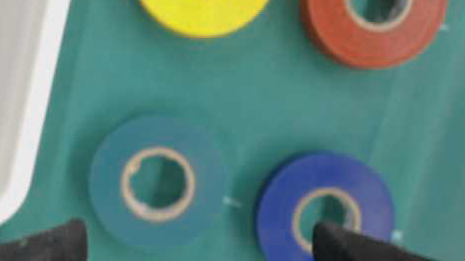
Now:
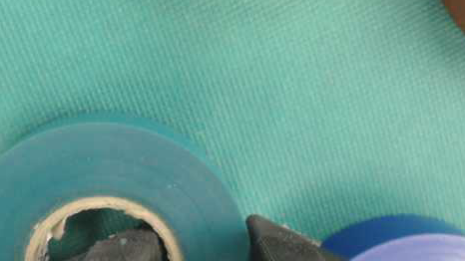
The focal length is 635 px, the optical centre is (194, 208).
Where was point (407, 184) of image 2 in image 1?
[311, 134]
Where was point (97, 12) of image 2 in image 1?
[151, 67]
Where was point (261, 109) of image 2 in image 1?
[232, 103]
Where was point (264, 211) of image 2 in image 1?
[240, 154]
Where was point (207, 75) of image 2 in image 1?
[204, 90]
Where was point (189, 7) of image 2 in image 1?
[193, 60]
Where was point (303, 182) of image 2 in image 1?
[258, 138]
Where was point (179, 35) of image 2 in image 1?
[189, 73]
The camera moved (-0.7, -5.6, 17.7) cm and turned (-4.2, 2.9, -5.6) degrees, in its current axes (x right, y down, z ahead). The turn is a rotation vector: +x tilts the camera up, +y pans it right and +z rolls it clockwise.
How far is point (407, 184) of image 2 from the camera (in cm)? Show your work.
Same point in image 1: (311, 134)
Lens distortion: small
With the camera's turn undone = (311, 134) rotated by (4.2, -2.9, 5.6) degrees = (288, 98)
Shift in x = 288 - 407 = -119 px
Pixels from centre = 288 - 194 = 94 px
Depth = (focal length · move right - pixels from centre · move ahead) / shift = (635 · (-0.7) - 94 · 17.7) / (-119) = (-444.5 - 1663.8) / (-119) = -2108.3 / (-119) = 17.7 cm
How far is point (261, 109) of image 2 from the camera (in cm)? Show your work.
Same point in image 1: (232, 103)
Lens distortion: small
With the camera's turn undone = (232, 103) rotated by (4.2, -2.9, 5.6) degrees = (213, 58)
Shift in y = 58 - 109 = -51 px
Pixels from centre = 58 - 208 = -150 px
Depth = (focal length · move down - pixels from centre · move ahead) / shift = (635 · (-5.6) - (-150) · 17.7) / (-51) = (-3556 - (-2655)) / (-51) = -901 / (-51) = 17.7 cm
